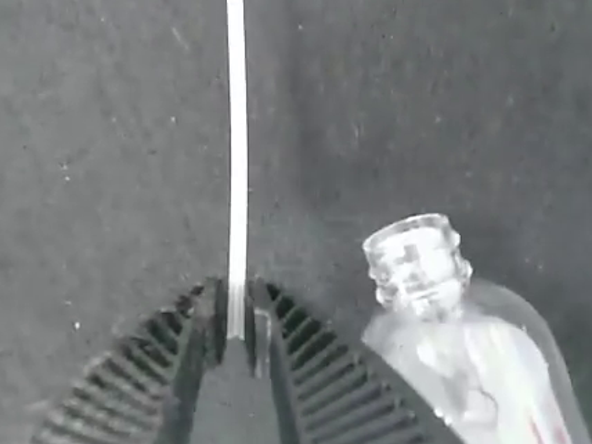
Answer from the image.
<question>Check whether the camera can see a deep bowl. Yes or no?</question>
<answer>no</answer>
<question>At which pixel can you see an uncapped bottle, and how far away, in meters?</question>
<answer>(477, 358), 0.123 metres</answer>
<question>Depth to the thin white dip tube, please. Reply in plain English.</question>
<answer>The thin white dip tube sits about 0.141 metres away.</answer>
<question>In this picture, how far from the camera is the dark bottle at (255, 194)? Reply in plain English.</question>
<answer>I can't spot any dark bottle.</answer>
